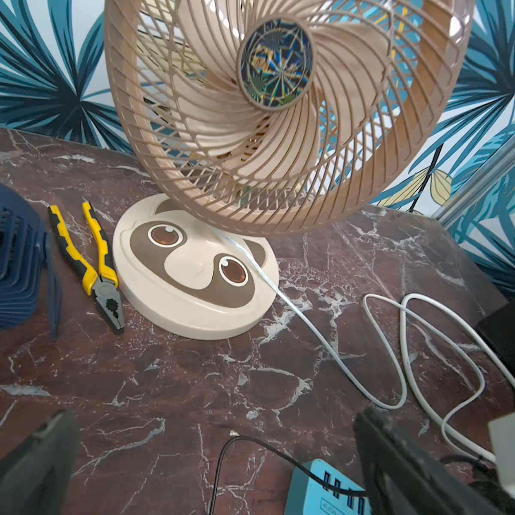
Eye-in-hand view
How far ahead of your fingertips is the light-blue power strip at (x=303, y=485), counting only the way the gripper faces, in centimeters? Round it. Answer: 7 cm
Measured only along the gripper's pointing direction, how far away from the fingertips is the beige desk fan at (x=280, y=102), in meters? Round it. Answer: 0.15 m
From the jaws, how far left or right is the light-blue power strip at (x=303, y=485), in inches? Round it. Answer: 3 in right
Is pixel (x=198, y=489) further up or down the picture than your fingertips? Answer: down
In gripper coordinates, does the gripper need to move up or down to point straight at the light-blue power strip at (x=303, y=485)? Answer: down
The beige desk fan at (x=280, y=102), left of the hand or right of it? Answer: right
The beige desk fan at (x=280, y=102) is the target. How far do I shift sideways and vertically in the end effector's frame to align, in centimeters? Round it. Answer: 4 cm right / 9 cm up
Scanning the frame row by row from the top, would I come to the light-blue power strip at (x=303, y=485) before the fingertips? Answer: no
